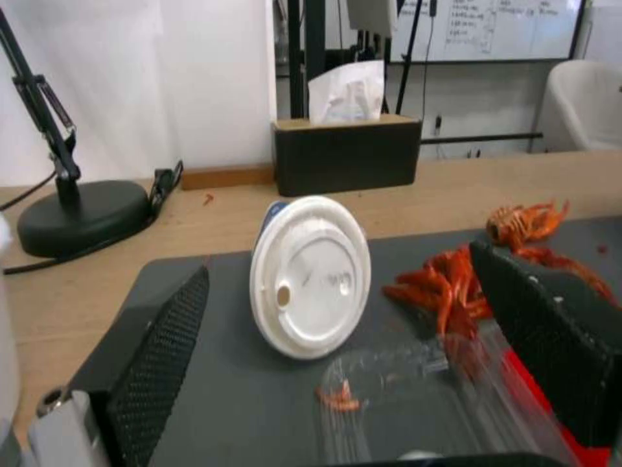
Q1. Camera-to-cup @ (x=309, y=275) range? Report lengths in millimeters. A rough figure will do. Tell me briefly.
A1. About 211 mm.

Q2. How far away from the viewer does point (x=469, y=312) sit? Report lengths in millimeters. A rough figure will do. Tell me briefly.
A2. Looks like 250 mm.

Q3. Point (x=153, y=383) and point (x=279, y=384): which one is nearer to the camera? Answer in a sentence.
A3. The closer one is point (x=153, y=383).

Q4. What's the distance from my viewpoint to point (x=477, y=442)? Report lengths in millimeters. A rough figure will do. Answer in a sentence.
A4. The camera is 177 mm from point (x=477, y=442).

